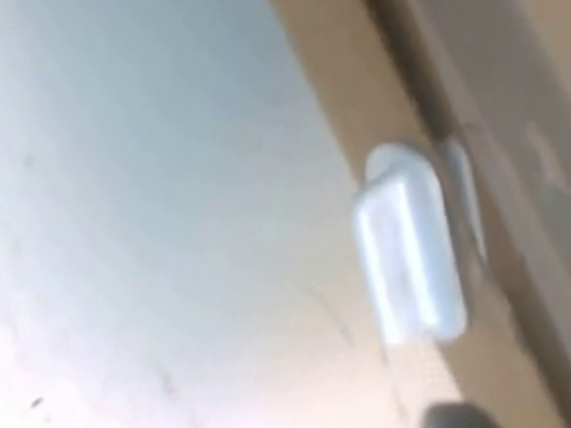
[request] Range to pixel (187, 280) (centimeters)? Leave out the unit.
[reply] 36
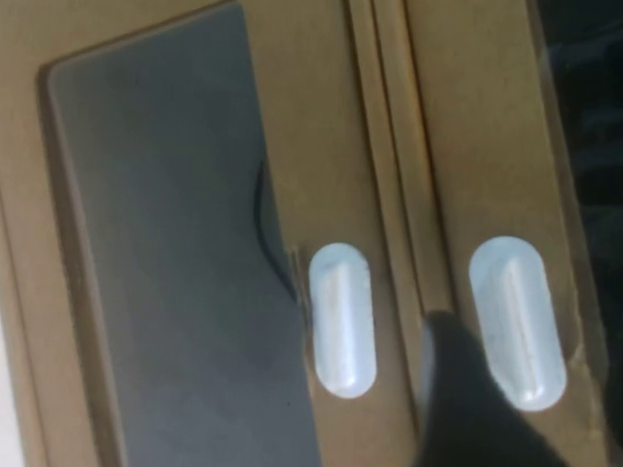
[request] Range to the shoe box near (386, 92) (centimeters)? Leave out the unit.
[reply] 16
